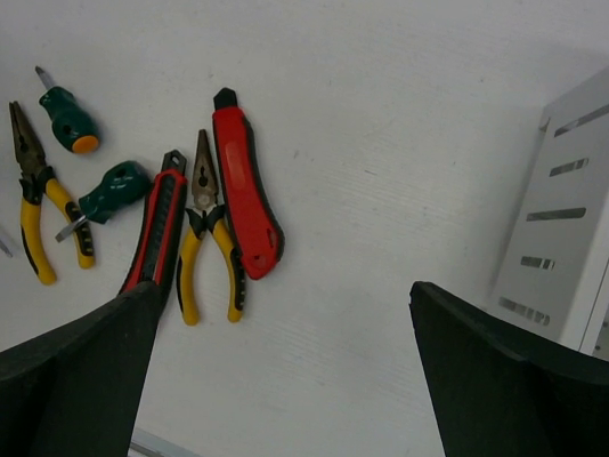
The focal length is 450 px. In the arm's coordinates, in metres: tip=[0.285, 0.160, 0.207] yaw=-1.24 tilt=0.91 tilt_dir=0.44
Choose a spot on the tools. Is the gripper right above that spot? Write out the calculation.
Tools: pixel (232, 191)
Where the gripper would land: (322, 268)
Error right in the image: about -0.070 m
Error up in the image: about 0.062 m
Image right, in the arm's axes = (cos(yaw), sin(yaw)) = (cos(-1.24), sin(-1.24)) = (0.325, -0.946)
Image up, in the arm's axes = (-sin(yaw), cos(yaw)) = (0.946, 0.325)
Move = error right * image right + error up * image up = -0.070 * (0.325, -0.946) + 0.062 * (0.946, 0.325) = (0.036, 0.086) m
Goal = tip + move = (0.285, 0.160) + (0.036, 0.086) = (0.321, 0.246) m
Distance to move = sqrt(0.036^2 + 0.086^2) = 0.093 m
Lined up (within 0.02 m)? 0.093 >= 0.02, so no
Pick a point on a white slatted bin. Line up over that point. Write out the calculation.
White slatted bin: pixel (574, 215)
Where the gripper would land: (322, 268)
Error right in the image: about 0.147 m
Error up in the image: about 0.031 m
Image right, in the arm's axes = (cos(yaw), sin(yaw)) = (cos(-1.24), sin(-1.24)) = (0.325, -0.946)
Image up, in the arm's axes = (-sin(yaw), cos(yaw)) = (0.946, 0.325)
Move = error right * image right + error up * image up = 0.147 * (0.325, -0.946) + 0.031 * (0.946, 0.325) = (0.077, -0.129) m
Goal = tip + move = (0.285, 0.160) + (0.077, -0.129) = (0.362, 0.031) m
Distance to move = sqrt(0.077^2 + (-0.129)^2) = 0.150 m
Lined up to begin with (within 0.02 m)? 0.150 >= 0.02, so no
